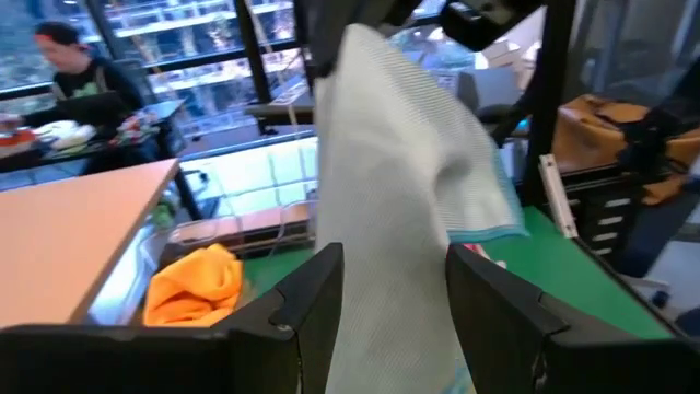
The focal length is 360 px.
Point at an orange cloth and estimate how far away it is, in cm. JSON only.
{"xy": [195, 288], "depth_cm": 49.5}
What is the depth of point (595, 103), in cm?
120.3
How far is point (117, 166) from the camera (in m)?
1.723
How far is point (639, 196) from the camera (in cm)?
70.1
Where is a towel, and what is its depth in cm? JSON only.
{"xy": [417, 193], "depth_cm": 11.3}
